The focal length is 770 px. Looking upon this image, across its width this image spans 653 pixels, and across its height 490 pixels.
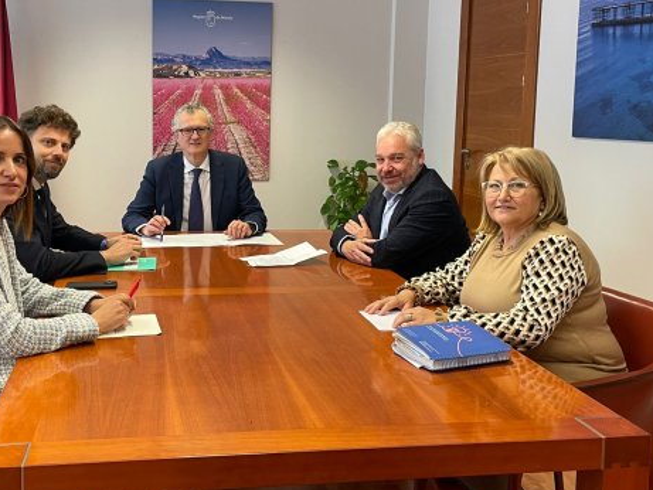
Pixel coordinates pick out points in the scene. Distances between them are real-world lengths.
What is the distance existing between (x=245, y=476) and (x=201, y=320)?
800 mm

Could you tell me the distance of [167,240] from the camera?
10.5 feet

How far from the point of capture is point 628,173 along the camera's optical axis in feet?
11.3

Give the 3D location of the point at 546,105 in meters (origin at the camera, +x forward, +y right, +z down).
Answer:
(4.02, 1.12, -0.72)

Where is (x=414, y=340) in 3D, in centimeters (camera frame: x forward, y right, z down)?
(171, 19, 21)

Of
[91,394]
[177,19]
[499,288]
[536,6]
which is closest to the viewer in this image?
[91,394]

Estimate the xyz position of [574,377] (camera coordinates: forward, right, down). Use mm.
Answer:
(2034, 625, 334)

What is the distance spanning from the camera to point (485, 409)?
1444 millimetres

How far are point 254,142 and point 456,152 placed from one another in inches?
54.9

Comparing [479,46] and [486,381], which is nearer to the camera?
[486,381]

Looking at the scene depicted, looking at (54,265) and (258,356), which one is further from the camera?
(54,265)

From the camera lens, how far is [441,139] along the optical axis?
17.4 ft

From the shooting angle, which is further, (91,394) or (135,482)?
(91,394)

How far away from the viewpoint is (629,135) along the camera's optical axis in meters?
3.38

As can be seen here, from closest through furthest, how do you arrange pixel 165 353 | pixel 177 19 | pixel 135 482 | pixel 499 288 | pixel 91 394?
1. pixel 135 482
2. pixel 91 394
3. pixel 165 353
4. pixel 499 288
5. pixel 177 19

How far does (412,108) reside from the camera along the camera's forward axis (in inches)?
219

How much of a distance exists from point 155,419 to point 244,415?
16cm

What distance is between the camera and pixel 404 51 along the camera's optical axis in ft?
18.0

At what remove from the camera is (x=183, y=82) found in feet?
17.0

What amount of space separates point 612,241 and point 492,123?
4.24ft

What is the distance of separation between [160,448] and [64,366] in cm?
49

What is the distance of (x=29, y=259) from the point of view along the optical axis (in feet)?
8.03

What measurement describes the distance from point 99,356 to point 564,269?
3.80 ft
